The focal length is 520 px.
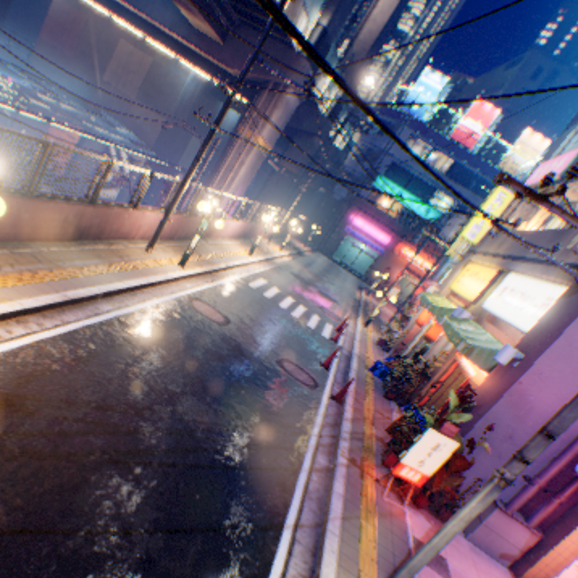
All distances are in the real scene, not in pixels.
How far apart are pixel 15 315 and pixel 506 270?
15.6 metres

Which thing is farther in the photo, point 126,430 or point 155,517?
point 126,430

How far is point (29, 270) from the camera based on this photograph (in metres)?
9.78

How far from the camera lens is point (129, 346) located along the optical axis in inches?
393

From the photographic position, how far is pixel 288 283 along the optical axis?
28.8 meters

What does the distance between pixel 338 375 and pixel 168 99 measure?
97.7 ft

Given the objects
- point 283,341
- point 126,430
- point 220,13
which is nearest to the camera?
point 126,430

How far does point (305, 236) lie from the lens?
63.8m

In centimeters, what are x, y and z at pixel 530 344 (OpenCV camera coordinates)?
(496, 128, 1183)

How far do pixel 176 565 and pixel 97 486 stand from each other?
138 cm

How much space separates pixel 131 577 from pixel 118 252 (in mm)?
10817

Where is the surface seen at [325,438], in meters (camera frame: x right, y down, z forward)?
(0.81, 3.50, 11.91)

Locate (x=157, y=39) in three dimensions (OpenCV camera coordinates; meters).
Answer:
(-7.62, -13.73, 30.79)

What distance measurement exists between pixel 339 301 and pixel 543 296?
2122cm

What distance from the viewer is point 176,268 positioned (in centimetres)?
1666

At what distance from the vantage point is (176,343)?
1163 centimetres

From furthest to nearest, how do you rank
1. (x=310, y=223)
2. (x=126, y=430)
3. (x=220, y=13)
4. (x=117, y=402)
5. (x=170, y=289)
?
(x=310, y=223) > (x=220, y=13) > (x=170, y=289) > (x=117, y=402) > (x=126, y=430)

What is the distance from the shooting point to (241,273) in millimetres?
23451

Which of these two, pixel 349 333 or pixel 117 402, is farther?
pixel 349 333

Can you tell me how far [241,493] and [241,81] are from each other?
1178 cm

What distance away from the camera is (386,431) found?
569 inches

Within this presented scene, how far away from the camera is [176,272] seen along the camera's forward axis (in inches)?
642

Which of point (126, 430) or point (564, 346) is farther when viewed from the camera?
point (564, 346)
